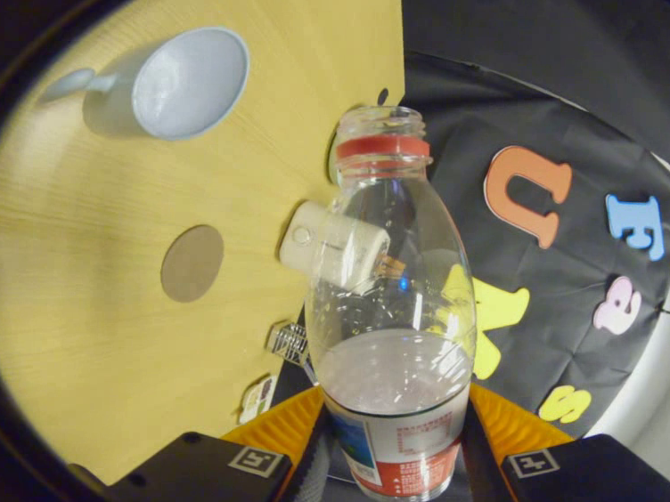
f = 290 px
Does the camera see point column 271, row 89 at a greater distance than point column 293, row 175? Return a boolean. False
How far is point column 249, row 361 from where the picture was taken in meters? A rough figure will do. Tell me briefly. Looks like 0.57 m.
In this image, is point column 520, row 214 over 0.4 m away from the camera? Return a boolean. True
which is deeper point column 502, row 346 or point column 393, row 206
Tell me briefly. Point column 502, row 346 sits farther back.
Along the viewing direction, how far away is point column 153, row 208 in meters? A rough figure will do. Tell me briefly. It's 0.23 m away.
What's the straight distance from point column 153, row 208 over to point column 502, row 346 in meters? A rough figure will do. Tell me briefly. About 0.96 m.
